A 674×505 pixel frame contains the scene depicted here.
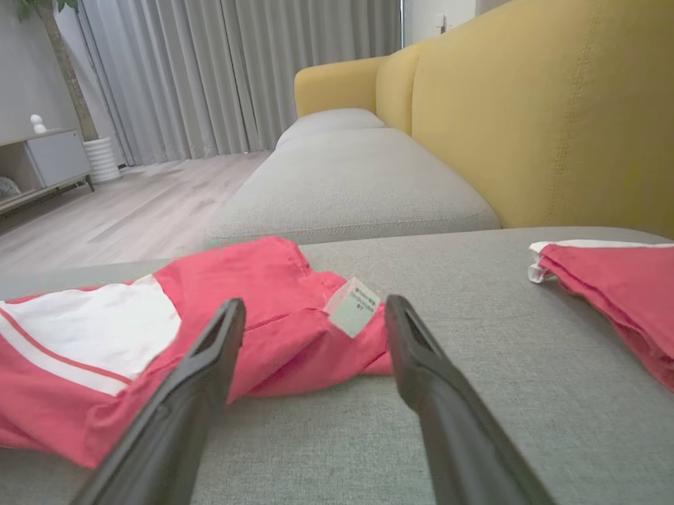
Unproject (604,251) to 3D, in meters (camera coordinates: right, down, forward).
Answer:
(0.214, 0.000, 0.289)

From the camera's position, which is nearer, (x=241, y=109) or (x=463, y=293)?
(x=463, y=293)

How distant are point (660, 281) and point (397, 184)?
1.686 feet

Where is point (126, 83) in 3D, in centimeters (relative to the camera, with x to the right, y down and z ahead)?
(-206.2, -166.9, 334.1)

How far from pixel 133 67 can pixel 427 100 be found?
330.7cm

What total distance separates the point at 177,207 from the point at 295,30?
2180 millimetres

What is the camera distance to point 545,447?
0.179 metres

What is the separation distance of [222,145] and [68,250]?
2288 millimetres

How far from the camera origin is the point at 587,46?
48.3cm

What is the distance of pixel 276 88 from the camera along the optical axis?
11.160 feet

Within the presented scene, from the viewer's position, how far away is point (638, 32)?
458mm

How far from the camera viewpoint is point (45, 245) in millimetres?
1663

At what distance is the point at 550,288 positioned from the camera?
0.308 m

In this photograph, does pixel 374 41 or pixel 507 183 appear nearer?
pixel 507 183

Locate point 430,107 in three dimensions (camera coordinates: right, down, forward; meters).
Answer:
(0.306, -0.476, 1.204)

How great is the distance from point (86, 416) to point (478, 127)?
83.3 cm

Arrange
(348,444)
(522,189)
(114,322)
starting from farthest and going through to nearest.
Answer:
(522,189), (114,322), (348,444)

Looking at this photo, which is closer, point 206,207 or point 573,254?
point 573,254

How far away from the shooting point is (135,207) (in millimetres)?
2141

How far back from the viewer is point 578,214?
0.557 m

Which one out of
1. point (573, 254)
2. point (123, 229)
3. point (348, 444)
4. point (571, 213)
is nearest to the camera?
point (348, 444)

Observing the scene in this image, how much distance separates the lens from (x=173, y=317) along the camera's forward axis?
0.266 m

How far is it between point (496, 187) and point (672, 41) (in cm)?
30.0
